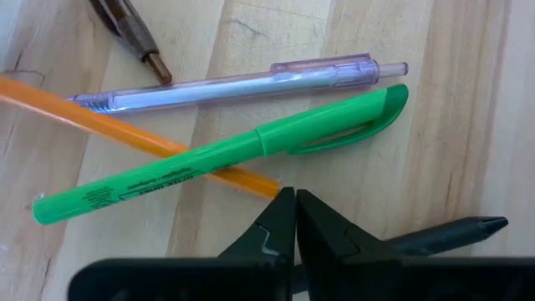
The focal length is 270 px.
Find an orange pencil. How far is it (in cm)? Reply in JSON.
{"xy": [19, 94], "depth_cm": 11.2}
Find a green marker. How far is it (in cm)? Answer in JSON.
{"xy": [374, 109], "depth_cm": 11.0}
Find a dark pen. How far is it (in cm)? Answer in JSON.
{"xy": [115, 20], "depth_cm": 11.5}
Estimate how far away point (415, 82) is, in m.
0.121
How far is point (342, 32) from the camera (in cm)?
12.2
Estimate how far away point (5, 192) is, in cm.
12.2
